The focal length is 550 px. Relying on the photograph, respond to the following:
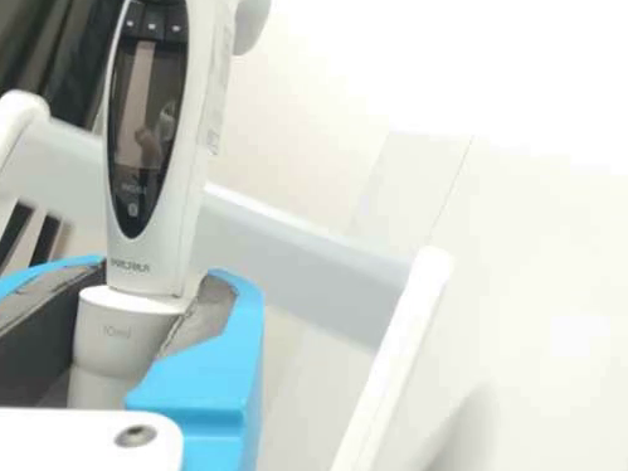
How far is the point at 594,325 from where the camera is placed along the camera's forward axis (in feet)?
0.865

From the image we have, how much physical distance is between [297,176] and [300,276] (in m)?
0.655

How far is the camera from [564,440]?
10.17 inches

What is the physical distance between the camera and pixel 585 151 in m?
0.303

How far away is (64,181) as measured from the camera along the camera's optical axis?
328 mm

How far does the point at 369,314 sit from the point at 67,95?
0.894 metres

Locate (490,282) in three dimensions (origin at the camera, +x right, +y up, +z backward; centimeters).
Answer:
(10.8, -2.9, -33.6)

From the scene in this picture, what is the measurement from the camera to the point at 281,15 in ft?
3.076

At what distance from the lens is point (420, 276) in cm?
28.4

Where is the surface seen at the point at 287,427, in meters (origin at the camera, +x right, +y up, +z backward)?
(-0.025, -0.180, -0.516)

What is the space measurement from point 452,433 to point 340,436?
0.121m

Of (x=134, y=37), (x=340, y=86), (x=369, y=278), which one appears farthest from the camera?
(x=340, y=86)

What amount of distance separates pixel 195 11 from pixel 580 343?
23.8 cm

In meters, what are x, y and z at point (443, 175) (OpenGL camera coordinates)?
(0.099, 0.046, -0.420)

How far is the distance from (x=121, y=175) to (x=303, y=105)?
84.0cm

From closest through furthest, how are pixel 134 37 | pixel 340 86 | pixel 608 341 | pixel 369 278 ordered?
pixel 134 37
pixel 608 341
pixel 369 278
pixel 340 86

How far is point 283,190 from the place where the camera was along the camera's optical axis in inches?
37.22

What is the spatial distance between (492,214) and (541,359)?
0.104 meters

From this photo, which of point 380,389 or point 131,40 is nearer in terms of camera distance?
point 131,40

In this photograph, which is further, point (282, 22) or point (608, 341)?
point (282, 22)

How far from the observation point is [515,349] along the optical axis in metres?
0.302

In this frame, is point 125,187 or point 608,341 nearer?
point 125,187

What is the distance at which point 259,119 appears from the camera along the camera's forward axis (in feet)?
3.118
